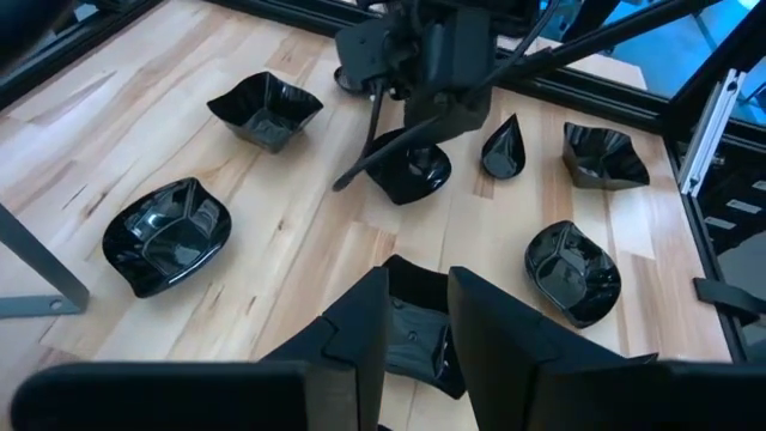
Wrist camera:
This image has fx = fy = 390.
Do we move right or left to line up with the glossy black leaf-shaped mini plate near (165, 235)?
left

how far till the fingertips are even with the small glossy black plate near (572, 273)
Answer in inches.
8.2

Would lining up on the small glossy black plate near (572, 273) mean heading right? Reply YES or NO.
YES

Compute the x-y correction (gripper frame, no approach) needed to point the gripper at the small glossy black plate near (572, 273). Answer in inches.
right by 6.1, down by 4.2

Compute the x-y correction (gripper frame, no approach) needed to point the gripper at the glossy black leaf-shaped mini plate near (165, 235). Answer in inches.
left by 7.1, down by 2.2

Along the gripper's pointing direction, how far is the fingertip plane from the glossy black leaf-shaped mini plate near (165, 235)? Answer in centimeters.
17.7

